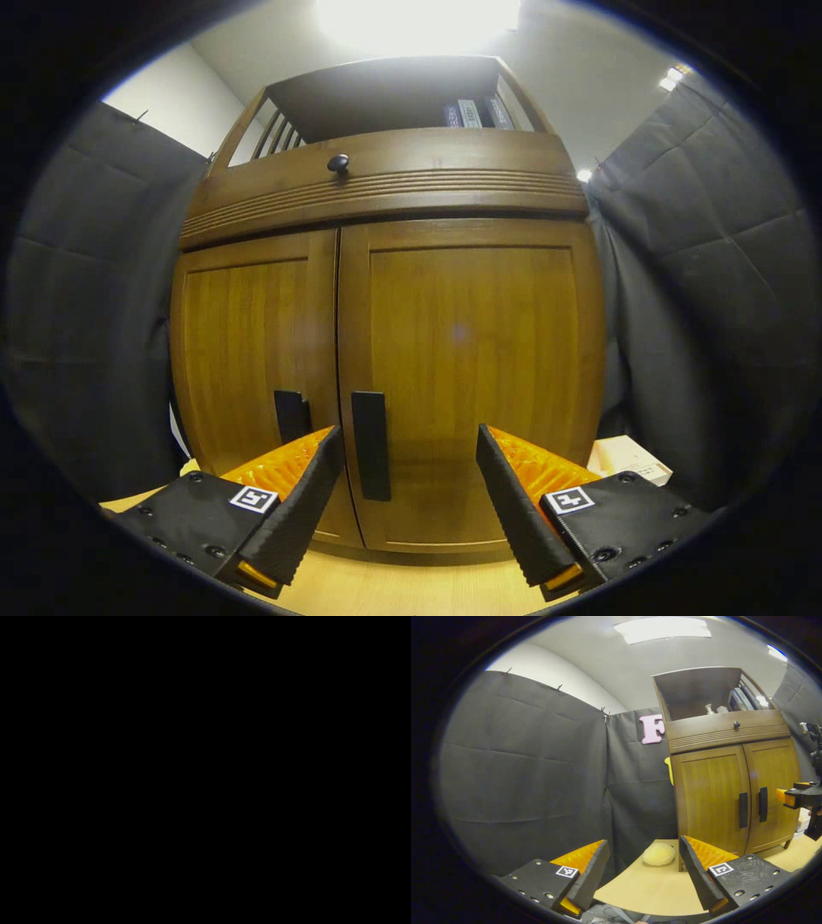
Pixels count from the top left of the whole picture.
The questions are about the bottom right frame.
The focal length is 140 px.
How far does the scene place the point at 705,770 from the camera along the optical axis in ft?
0.850

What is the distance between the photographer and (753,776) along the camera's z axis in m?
0.198

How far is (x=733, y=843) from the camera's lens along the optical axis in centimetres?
20.5

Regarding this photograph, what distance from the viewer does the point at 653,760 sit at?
0.680 m

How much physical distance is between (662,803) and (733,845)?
17.87 inches

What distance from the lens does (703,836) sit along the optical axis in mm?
249

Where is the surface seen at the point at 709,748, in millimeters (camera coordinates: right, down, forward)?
(210, -59, 258)

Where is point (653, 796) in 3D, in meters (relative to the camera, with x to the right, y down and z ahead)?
(0.188, 0.158, 0.674)

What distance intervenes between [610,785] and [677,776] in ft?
1.724

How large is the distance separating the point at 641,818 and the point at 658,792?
7.53 inches

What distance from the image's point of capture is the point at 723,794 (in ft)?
0.775

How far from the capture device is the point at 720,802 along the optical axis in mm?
238

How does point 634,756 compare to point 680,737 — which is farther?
point 634,756

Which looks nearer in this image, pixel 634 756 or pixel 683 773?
pixel 683 773

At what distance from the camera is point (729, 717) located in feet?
0.751

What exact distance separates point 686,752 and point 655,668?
2.781ft

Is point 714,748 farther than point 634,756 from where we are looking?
No

